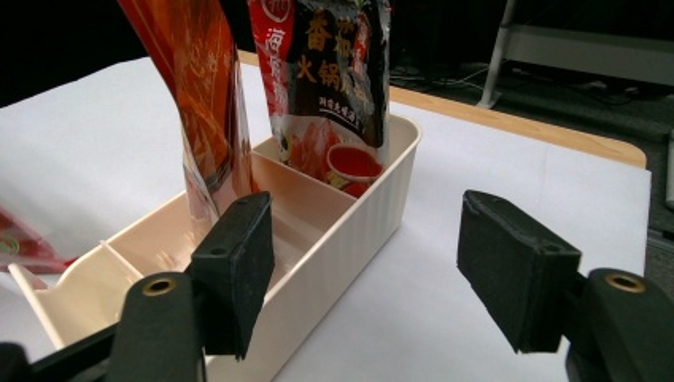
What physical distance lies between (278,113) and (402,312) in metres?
0.18

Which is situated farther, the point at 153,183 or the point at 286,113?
the point at 153,183

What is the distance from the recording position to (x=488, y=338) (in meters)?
0.23

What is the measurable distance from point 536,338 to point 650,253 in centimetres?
143.7

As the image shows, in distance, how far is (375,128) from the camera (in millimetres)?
198

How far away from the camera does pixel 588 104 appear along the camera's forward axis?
1.70m

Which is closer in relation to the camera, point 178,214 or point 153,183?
point 178,214

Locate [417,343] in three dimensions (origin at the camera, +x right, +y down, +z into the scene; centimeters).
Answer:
(5.3, 9.9, 22.5)

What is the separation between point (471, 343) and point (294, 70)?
0.716 ft

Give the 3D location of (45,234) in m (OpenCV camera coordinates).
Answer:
(-0.267, 0.040, 0.314)

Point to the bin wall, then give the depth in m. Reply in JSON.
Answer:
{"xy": [350, 231], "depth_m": 0.199}

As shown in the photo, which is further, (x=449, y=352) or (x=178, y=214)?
(x=178, y=214)

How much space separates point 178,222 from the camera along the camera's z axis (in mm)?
267

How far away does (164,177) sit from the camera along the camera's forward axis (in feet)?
1.21

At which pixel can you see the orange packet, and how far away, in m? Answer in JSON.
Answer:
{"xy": [197, 104], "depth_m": 0.100}

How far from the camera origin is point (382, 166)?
216 millimetres

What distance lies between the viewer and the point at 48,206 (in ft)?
1.12

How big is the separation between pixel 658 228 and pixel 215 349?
1.59m

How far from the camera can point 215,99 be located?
121 mm
